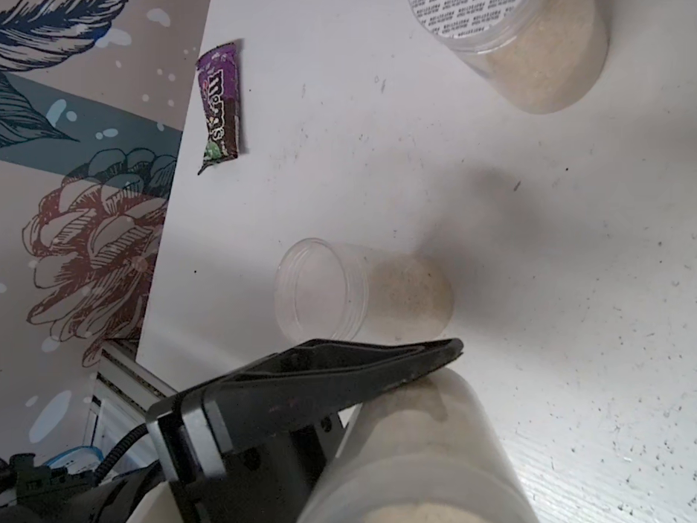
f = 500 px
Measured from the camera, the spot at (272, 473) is 17.9 centimetres away.
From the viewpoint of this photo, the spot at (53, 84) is 61.8 centimetres away.
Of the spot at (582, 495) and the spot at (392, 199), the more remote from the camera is the spot at (392, 199).
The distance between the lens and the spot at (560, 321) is 32.4 centimetres.
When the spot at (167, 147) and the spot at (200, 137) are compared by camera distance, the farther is the spot at (167, 147).
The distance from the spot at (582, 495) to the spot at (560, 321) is 11.0 centimetres.
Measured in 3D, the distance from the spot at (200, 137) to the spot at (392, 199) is 28.5 centimetres.
